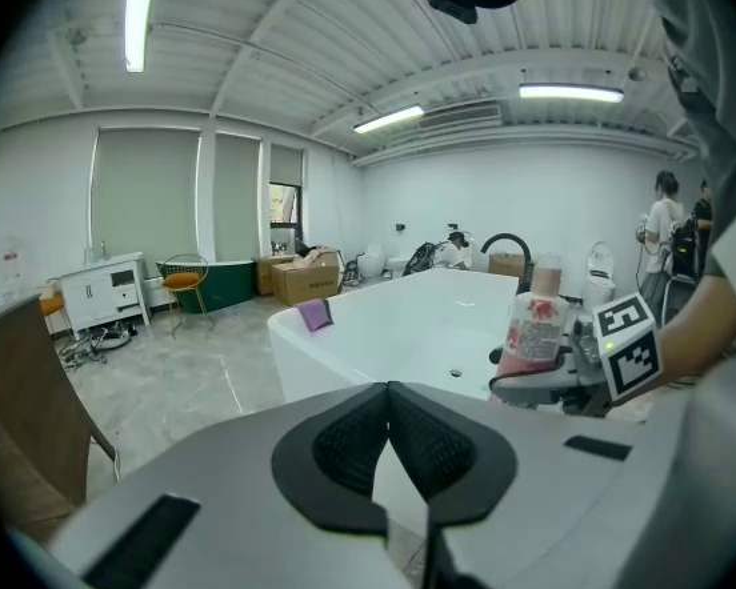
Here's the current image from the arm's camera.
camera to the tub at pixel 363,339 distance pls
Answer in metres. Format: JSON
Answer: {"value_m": 0.894}
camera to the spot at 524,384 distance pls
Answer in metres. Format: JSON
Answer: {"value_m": 0.153}
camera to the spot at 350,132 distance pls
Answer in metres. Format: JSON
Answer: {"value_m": 2.984}
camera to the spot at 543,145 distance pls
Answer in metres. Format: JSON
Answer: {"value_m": 1.877}
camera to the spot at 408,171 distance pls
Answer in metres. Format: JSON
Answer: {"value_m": 3.426}
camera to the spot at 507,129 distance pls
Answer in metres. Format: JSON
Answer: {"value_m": 1.861}
